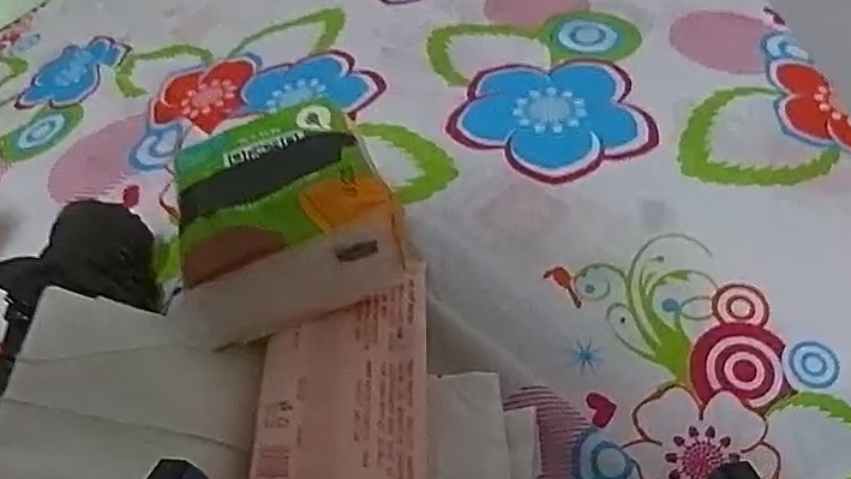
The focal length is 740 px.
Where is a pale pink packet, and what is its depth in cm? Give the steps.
Location: (346, 450)
Opposite edges: (255, 435), (429, 435)
Span in the image = 429 - 255 = 174 px
Real span: about 3.9 cm
Distance from the camera = focal length * real span / span in the image = 740 * 3.9 / 174 = 16.6 cm
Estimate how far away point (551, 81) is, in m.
0.301
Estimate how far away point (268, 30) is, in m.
0.376
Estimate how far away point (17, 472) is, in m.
0.146
